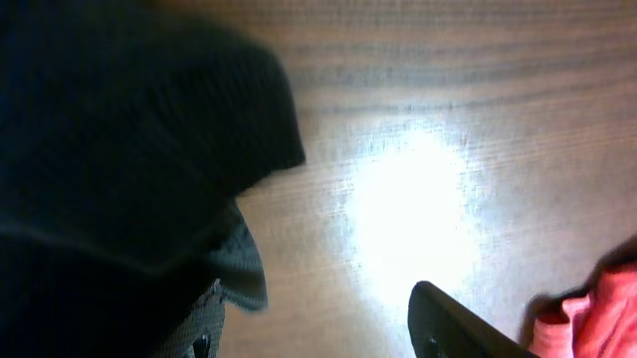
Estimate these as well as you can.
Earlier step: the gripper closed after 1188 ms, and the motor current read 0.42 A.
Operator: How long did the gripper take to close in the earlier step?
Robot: 1188 ms
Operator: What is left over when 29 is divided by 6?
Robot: The remainder is 5.
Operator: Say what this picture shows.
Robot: A gripper's view of dark crumpled cloth on a brown plank surface, with something red and cloth-like at the right edge.
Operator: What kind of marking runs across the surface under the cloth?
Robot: It has long straight seams, like those between wooden boards.
Operator: i need the depth for the point located at (596,318)
[meters]
Robot: 0.207 m
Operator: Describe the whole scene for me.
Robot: A dark piece of cloth lies bunched up on the left over a brown, wood-like surface. Part of a red cloth-like item shows at the lower right, and a bright glare shines off the surface. Two dark gripper tips poke in at the bottom edge.
